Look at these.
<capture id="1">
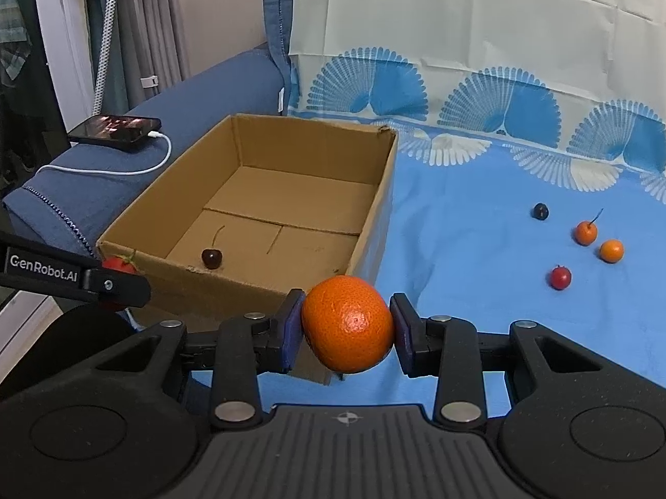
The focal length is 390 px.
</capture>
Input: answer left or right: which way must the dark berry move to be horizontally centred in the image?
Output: right
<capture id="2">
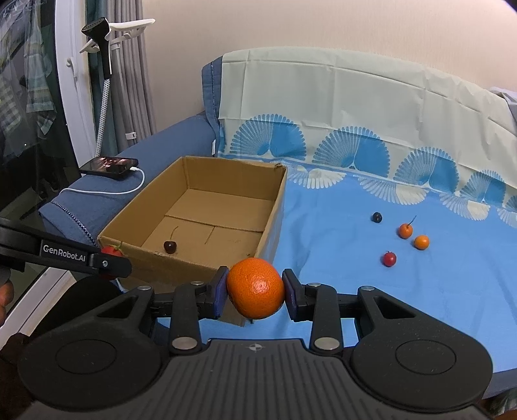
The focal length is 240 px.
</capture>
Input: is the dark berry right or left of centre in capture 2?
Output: left
